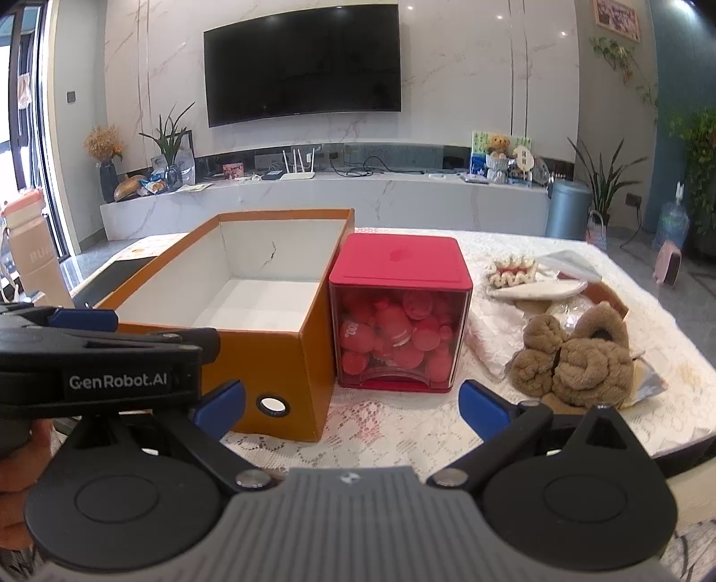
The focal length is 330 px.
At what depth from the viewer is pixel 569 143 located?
160.2cm

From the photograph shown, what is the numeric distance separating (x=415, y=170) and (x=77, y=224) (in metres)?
2.458

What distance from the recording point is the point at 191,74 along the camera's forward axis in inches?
62.97

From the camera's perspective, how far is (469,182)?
164.5 cm

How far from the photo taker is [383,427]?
0.272m

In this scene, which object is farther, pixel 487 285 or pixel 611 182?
pixel 611 182

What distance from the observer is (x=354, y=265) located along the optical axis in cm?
28.2

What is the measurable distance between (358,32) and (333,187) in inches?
35.91

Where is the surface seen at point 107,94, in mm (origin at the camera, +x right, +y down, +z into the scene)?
(-1885, -1564, 1639)

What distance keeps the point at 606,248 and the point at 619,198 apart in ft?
1.847

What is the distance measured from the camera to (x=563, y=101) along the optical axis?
4.822 ft

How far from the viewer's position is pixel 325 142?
182.5 centimetres

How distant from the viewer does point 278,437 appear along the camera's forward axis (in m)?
0.257

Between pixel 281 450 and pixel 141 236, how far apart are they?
2342 mm

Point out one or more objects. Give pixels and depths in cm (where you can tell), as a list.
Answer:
- red bin [400,313]: 27.0 cm
- lace cloth [381,430]

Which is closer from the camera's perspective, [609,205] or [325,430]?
[325,430]

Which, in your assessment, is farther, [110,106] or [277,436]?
[110,106]

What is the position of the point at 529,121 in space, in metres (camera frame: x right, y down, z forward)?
(1.042, -1.067, 1.590)
